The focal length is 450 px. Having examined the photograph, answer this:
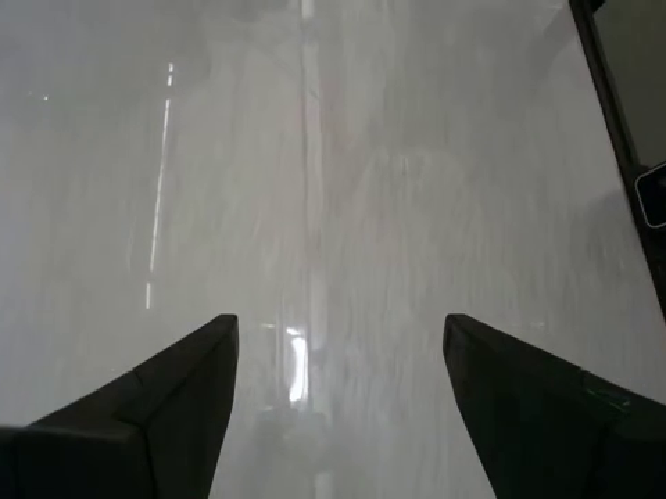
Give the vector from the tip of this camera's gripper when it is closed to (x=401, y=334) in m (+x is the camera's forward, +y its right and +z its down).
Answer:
(0.178, 0.040, 0.034)

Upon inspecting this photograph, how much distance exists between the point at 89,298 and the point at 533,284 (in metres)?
0.290

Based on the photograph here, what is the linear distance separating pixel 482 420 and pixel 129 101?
30.1 centimetres

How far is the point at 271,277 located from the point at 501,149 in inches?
8.11

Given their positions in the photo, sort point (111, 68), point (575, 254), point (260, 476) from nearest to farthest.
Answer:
1. point (260, 476)
2. point (111, 68)
3. point (575, 254)

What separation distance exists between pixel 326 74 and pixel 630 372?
30.1 centimetres

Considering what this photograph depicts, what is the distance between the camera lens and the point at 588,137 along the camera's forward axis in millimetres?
377

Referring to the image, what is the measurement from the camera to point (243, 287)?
0.275 m

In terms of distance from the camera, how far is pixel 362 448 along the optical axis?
261 mm

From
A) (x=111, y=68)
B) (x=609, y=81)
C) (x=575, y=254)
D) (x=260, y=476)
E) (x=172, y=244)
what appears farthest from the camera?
(x=609, y=81)

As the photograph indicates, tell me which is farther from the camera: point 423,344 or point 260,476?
point 423,344

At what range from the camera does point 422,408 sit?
27.6cm

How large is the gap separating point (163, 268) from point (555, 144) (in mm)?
311

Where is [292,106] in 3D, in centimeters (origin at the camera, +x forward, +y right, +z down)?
(32.6, -3.0, -10.4)

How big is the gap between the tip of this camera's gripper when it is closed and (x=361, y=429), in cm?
17.7

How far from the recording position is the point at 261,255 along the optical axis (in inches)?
11.19

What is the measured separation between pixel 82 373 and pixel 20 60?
21.9 cm

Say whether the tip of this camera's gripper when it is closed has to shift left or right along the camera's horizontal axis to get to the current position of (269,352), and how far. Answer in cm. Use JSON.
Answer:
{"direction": "left", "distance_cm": 4.1}

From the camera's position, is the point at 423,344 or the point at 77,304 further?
the point at 423,344

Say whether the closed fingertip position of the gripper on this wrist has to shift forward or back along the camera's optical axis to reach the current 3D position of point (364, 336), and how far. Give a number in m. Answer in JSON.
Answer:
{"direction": "forward", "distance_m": 0.173}

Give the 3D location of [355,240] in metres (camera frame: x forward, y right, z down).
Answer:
(0.302, 0.015, -0.006)

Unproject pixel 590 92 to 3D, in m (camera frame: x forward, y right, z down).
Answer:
(0.394, 0.217, -0.133)

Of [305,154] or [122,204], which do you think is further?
[305,154]

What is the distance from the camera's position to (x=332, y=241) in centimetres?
29.8

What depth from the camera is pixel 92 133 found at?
0.286 meters

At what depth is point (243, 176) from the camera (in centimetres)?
29.9

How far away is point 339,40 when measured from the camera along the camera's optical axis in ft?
1.166
